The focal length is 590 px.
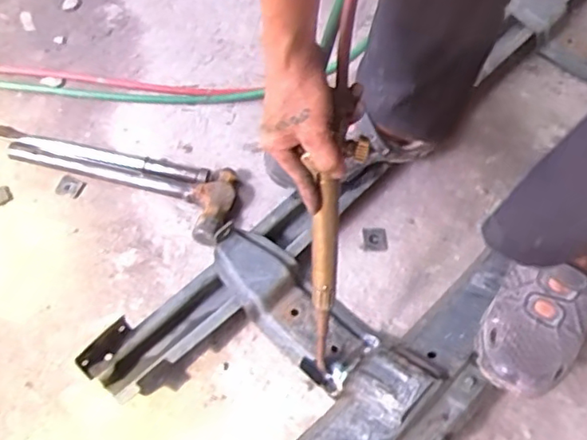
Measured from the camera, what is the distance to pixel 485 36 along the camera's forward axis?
66.1cm

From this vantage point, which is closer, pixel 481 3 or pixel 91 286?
pixel 481 3

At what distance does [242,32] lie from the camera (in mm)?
1034

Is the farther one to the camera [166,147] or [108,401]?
[166,147]

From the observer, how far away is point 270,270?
30.36 inches

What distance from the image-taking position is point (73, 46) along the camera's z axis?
3.338ft

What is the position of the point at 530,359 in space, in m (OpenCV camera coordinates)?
(0.260, 0.152, 0.654)

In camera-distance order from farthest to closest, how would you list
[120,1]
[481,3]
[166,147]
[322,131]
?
1. [120,1]
2. [166,147]
3. [481,3]
4. [322,131]

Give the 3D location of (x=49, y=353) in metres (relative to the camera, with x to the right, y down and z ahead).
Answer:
(-0.318, 0.174, 0.771)

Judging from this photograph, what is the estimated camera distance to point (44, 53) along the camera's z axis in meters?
1.01

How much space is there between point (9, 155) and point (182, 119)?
0.870 feet

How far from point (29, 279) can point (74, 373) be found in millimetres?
156

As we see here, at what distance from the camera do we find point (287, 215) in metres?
0.83

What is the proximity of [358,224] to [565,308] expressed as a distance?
0.29m

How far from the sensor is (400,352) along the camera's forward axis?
2.301 ft

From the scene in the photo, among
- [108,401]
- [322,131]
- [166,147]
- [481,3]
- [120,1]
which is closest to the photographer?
[322,131]

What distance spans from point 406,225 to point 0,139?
630 mm

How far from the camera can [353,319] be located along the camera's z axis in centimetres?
77.5

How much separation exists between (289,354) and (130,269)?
25.3 cm

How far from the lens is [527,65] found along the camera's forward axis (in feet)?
3.27

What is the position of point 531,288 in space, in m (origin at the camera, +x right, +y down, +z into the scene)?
(0.272, 0.079, 0.679)

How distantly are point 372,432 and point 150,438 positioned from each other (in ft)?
0.90

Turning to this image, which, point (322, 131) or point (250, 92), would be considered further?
point (250, 92)
